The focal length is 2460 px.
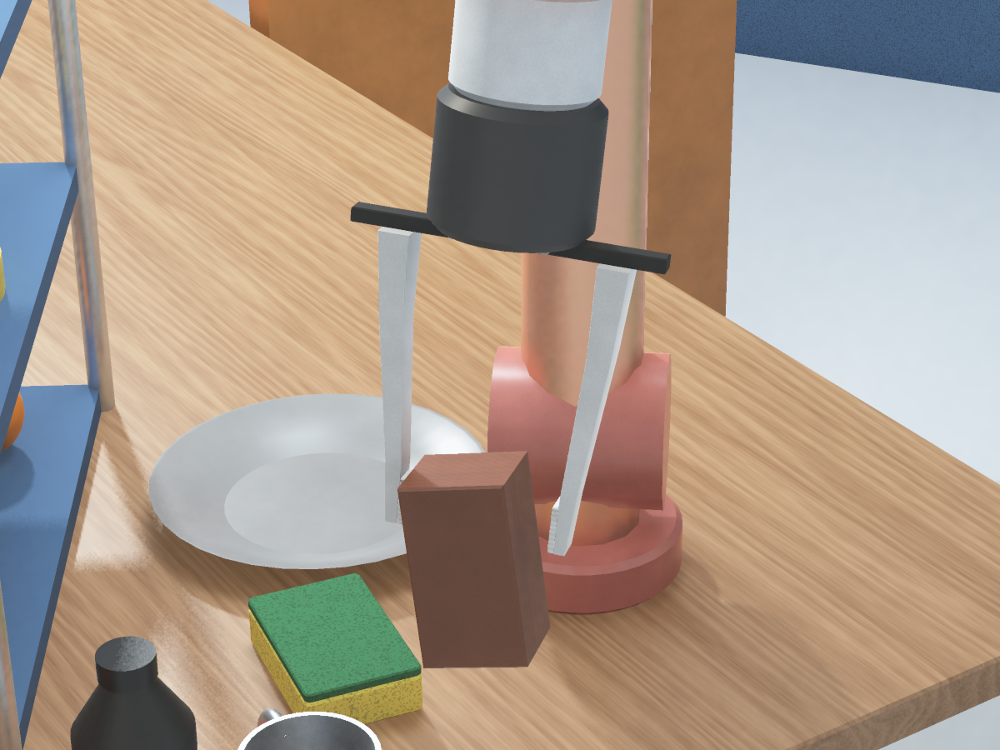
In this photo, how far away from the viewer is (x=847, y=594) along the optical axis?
1.514m

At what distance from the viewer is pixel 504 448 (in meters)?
1.463

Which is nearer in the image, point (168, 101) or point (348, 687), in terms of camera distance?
point (348, 687)

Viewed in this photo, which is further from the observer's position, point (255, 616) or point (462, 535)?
point (255, 616)

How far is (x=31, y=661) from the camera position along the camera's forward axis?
1431 mm

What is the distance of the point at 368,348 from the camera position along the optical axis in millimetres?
1807

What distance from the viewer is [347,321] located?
1.846 m

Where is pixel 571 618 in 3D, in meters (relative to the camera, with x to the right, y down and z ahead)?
(0.043, 0.148, 1.494)

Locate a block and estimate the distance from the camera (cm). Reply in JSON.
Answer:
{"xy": [474, 560], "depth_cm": 94.8}

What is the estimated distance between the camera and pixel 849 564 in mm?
1543

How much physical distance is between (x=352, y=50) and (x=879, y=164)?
1586 millimetres

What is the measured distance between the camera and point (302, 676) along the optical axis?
1391 mm

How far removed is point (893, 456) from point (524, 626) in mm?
751

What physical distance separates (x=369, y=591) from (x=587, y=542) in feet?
0.452

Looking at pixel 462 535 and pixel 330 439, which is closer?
pixel 462 535

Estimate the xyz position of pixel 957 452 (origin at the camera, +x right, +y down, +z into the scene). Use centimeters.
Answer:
(57.2, 9.6, 307.4)

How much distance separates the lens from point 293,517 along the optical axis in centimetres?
159.3

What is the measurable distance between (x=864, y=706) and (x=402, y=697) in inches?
10.43
